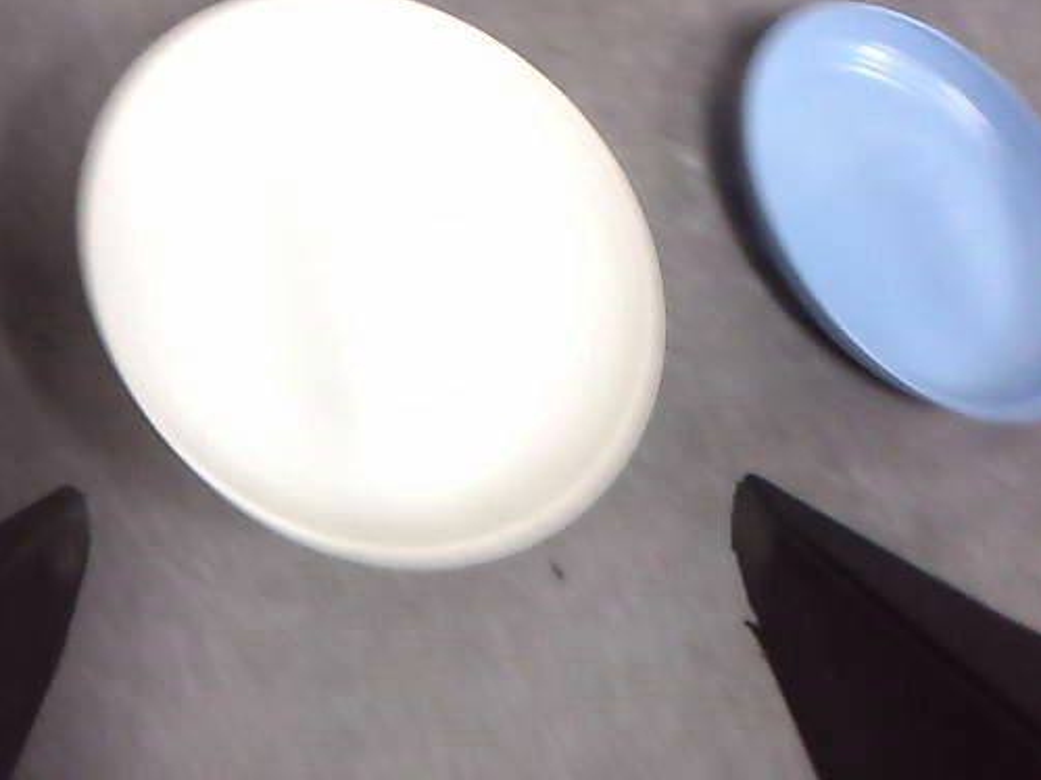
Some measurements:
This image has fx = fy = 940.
the white plate at (372, 267) measured width = 210 millimeters
farther target (the white plate at (372, 267), the blue plate at (912, 205)) = The blue plate
